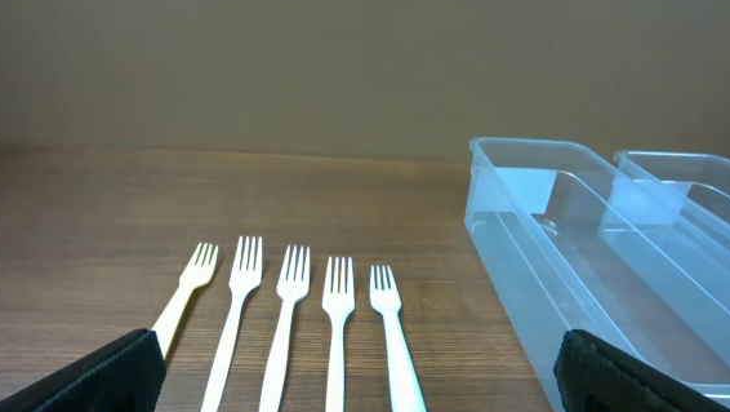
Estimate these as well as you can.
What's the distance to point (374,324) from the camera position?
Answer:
341 millimetres
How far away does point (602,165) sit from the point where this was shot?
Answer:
435 millimetres
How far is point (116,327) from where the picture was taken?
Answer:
318 millimetres
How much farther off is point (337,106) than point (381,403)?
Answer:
316 millimetres
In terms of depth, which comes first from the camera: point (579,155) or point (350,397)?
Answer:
point (350,397)
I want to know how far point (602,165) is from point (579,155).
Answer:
27 millimetres
